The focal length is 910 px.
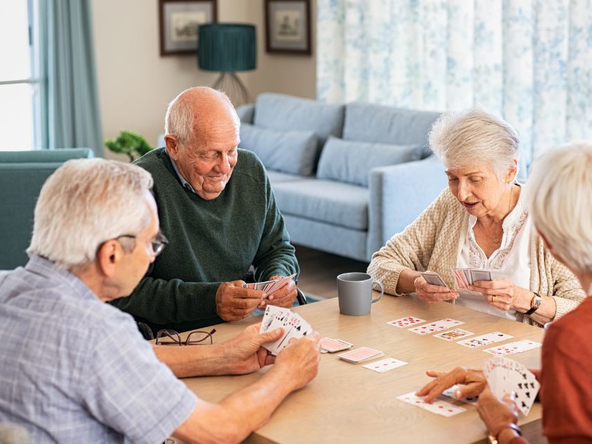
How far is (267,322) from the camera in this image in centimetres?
208

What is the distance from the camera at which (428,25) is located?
20.0 feet

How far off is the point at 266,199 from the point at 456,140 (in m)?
0.66

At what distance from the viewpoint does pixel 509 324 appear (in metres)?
2.29

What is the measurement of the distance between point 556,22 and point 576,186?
13.4 ft

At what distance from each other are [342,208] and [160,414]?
153 inches

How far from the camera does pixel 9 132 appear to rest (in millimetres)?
6888

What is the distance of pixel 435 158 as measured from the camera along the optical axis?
17.7ft

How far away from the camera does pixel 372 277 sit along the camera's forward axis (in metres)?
2.63

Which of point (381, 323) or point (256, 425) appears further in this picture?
point (381, 323)

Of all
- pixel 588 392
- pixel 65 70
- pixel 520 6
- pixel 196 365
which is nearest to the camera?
pixel 588 392

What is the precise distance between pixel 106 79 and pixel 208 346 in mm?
5481

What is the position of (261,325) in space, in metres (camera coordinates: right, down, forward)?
(-0.08, 0.24, 2.07)

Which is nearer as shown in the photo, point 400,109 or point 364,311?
point 364,311

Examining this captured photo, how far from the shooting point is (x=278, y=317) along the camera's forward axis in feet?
6.81

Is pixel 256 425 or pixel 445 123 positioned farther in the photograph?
pixel 445 123

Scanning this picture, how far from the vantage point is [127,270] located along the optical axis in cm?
168

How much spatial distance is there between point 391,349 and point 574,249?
67cm

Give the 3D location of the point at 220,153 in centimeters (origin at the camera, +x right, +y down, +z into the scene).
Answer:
(-22, -20, 262)

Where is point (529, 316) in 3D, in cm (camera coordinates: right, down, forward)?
(62, 25, 242)

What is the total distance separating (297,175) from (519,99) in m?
1.59

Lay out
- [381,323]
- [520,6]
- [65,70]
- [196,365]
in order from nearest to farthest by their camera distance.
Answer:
[196,365], [381,323], [520,6], [65,70]

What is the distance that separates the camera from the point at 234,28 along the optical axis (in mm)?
6978
